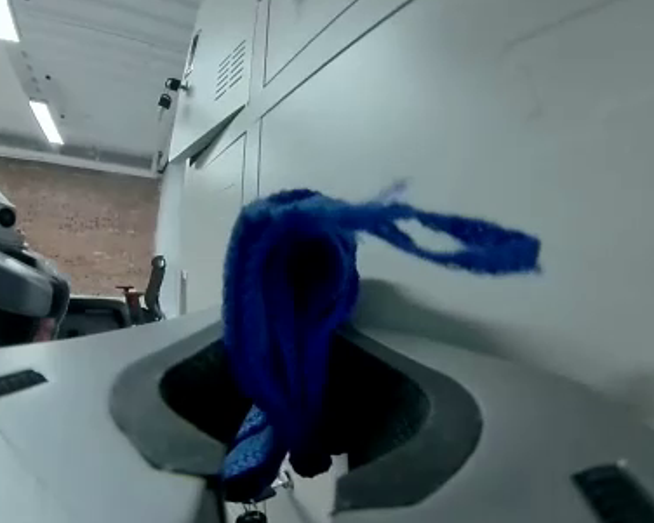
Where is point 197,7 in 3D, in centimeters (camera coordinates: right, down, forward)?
(-89.5, -168.1, 111.0)

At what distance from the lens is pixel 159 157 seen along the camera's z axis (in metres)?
3.803

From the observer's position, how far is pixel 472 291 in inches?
3.27

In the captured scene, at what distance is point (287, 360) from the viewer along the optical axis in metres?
0.088

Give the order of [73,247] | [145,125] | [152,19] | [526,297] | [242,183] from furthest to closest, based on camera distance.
[73,247]
[145,125]
[152,19]
[242,183]
[526,297]

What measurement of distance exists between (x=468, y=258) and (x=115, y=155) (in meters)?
5.086

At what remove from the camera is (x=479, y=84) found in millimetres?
69

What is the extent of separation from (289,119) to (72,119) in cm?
418.8

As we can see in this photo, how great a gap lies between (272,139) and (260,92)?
2.46 inches

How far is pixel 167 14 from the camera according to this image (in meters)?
1.104

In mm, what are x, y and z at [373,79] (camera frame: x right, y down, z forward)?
(24, -83, 102)

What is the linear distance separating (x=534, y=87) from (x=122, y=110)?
12.169ft

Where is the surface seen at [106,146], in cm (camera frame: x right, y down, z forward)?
(-362.5, -164.4, 317.0)

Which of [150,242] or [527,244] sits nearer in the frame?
[527,244]

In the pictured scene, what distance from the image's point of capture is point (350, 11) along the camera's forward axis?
0.347 feet

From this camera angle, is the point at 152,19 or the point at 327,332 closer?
the point at 327,332

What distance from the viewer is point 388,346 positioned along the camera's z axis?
8.9cm

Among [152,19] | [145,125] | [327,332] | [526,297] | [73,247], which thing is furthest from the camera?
[73,247]

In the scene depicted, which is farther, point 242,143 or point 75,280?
point 75,280

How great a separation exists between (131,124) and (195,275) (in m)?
3.744

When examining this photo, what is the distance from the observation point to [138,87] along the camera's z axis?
1895 mm

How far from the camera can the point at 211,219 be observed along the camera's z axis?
285 mm

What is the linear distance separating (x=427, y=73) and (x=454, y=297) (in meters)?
0.084
